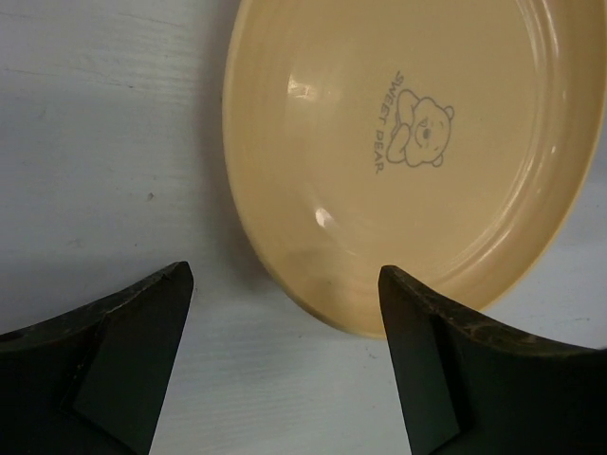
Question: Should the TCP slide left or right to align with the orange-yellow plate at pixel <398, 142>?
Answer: right

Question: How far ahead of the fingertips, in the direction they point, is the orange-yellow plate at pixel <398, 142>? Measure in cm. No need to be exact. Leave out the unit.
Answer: 6

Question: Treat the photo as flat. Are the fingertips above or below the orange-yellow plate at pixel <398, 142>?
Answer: below

